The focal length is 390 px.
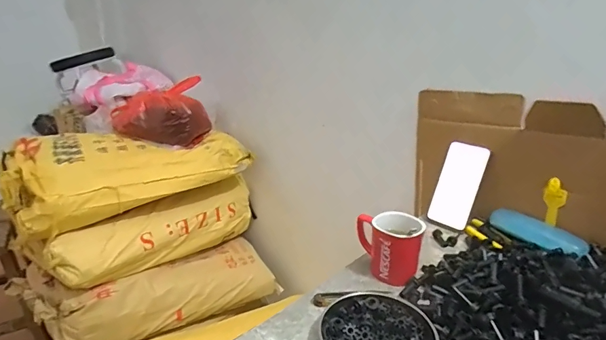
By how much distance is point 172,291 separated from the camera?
3.834ft

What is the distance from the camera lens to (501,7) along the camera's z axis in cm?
83.3

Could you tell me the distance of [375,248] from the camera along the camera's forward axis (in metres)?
0.633

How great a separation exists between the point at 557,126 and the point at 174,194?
97.0 cm

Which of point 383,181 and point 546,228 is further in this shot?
point 383,181

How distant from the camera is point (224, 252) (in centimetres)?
134.8

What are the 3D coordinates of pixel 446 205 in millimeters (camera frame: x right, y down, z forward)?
(288, 72, 803)

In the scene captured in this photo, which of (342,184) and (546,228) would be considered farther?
(342,184)

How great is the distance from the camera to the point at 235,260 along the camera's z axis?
132.7 centimetres

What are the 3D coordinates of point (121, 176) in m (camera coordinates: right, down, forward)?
(-0.493, 0.018, 1.054)

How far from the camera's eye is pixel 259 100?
1365 millimetres

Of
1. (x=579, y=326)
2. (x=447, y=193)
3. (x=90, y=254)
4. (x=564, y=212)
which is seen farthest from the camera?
(x=90, y=254)

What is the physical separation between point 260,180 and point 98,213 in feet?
2.344

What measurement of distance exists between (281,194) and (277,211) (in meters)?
0.083

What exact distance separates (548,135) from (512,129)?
0.059 meters

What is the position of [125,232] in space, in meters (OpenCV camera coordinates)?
(-0.495, 0.174, 1.085)

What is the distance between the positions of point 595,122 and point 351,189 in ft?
3.381

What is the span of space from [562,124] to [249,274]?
0.981m

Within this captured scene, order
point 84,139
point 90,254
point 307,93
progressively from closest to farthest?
point 90,254 → point 84,139 → point 307,93

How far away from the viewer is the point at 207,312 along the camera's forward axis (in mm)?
1227

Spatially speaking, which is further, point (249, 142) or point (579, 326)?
point (249, 142)

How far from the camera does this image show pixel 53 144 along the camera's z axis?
3.556 feet

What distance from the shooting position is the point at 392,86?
1.390 metres
